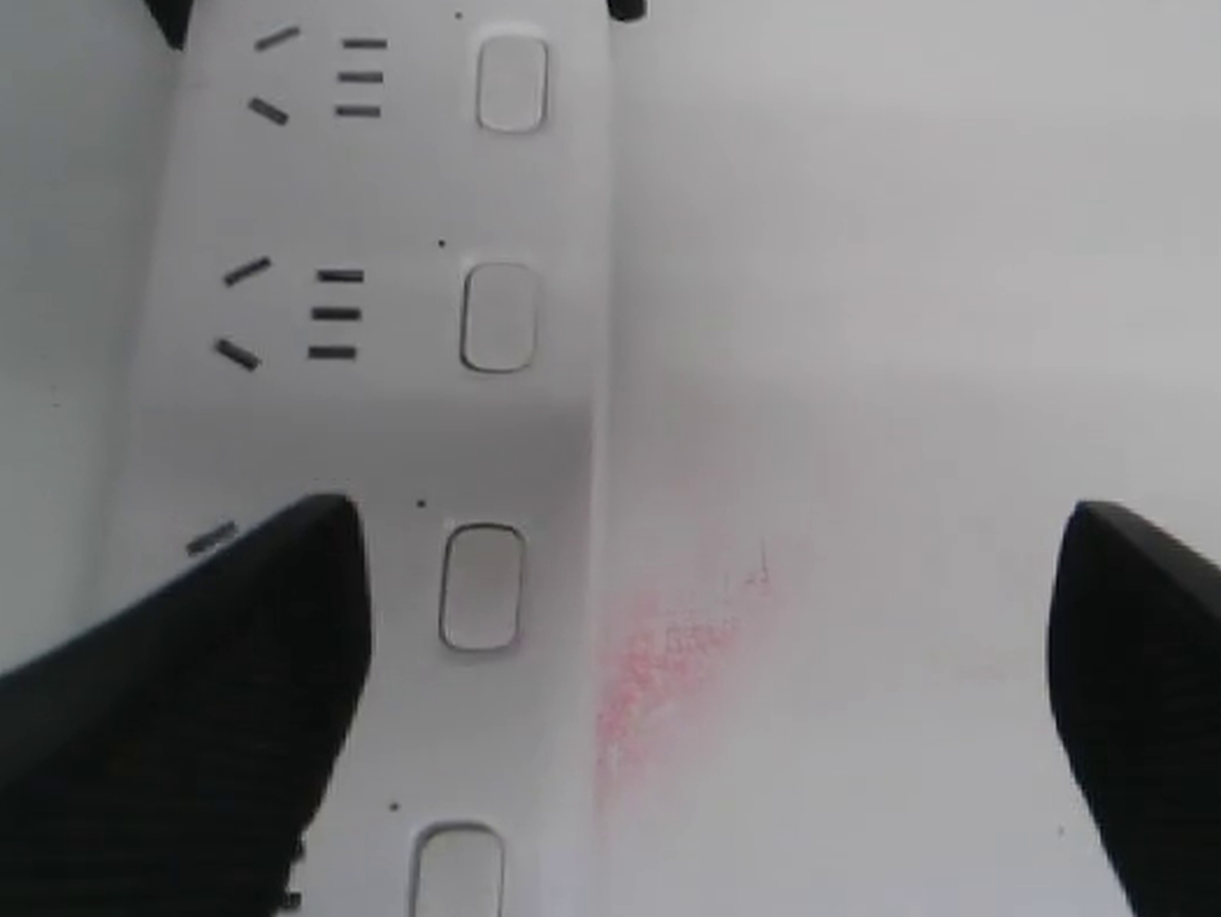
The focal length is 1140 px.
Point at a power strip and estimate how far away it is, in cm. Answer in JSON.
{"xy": [377, 314], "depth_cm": 18.1}
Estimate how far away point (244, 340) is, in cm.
17.9
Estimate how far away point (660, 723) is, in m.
0.194
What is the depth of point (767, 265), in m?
0.218
